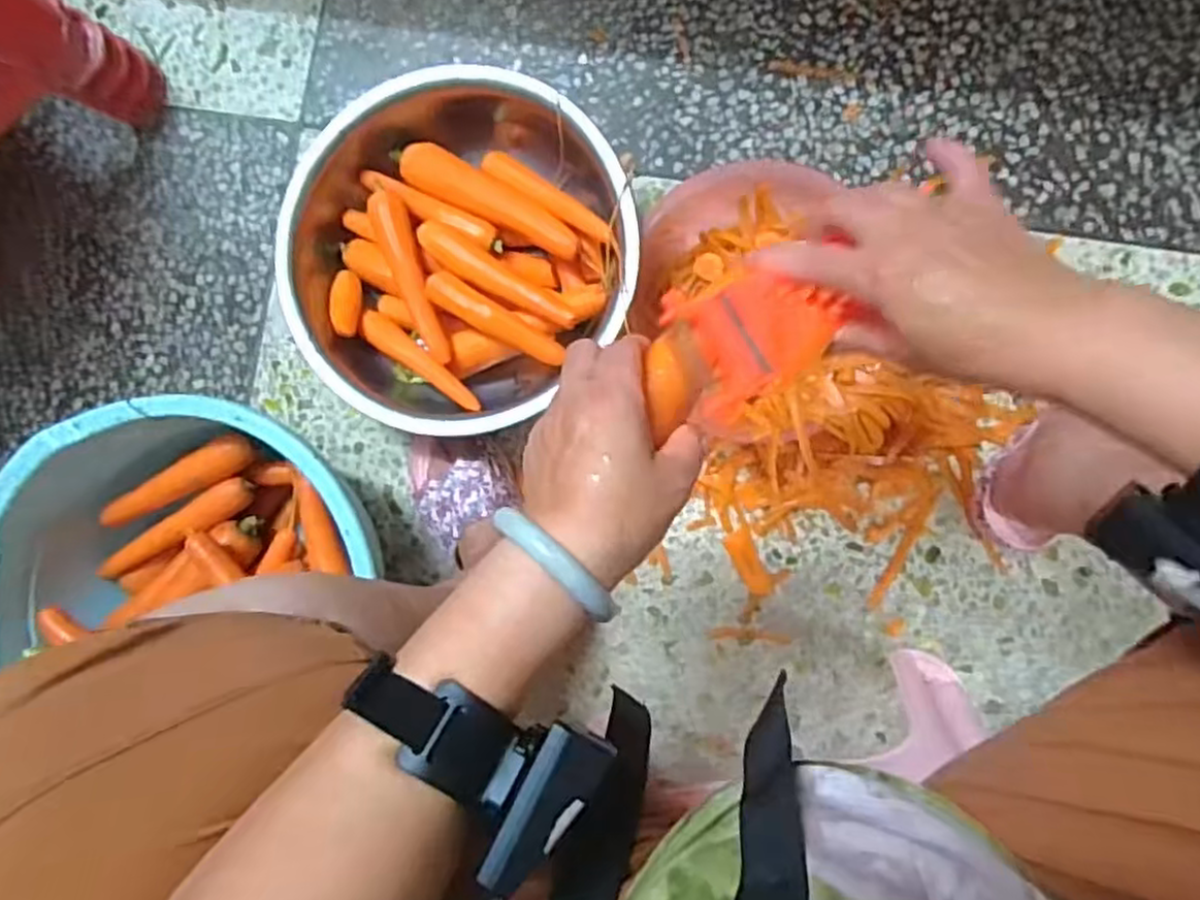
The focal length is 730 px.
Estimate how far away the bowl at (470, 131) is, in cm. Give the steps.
Opposite edges: (456, 65), (456, 438)
True size ≈ 37.6 cm
Size in the image = 438 - 65 = 373 px
Distance = focal length · true size / size in the image = 730 · 37.6 / 373 = 73.6 cm
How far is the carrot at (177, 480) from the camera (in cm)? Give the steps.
Opposite edges: (99, 517), (252, 445)
True size ≈ 16.7 cm
Size in the image = √((252 - 99)² + (517 - 445)²) = 169 px
Distance = focal length · true size / size in the image = 730 · 16.7 / 169 = 72.1 cm
